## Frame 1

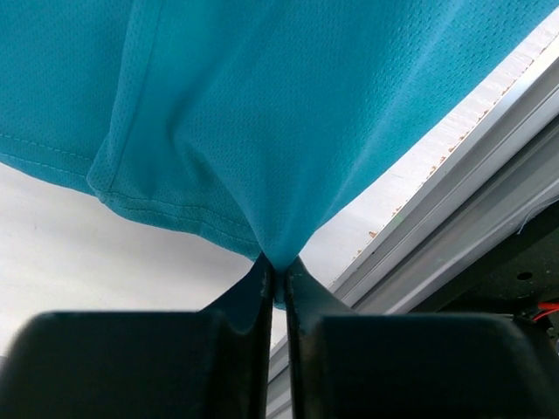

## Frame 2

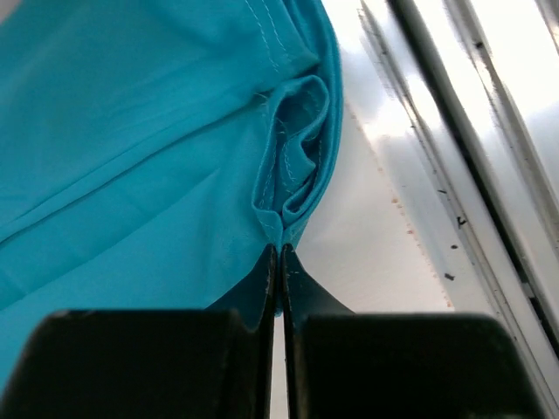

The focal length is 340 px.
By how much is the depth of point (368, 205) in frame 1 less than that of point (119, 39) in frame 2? 3.3 centimeters
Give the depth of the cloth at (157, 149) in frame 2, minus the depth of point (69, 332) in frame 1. 15.3 centimeters
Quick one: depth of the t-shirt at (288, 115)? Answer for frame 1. approximately 11.1 centimeters
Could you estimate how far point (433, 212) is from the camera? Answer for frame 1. approximately 14.9 centimeters
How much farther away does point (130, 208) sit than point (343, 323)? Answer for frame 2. approximately 16.7 centimeters
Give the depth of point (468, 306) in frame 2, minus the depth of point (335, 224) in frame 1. 2.6 centimeters
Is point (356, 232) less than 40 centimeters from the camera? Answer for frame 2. yes
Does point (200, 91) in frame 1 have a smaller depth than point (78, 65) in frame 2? yes
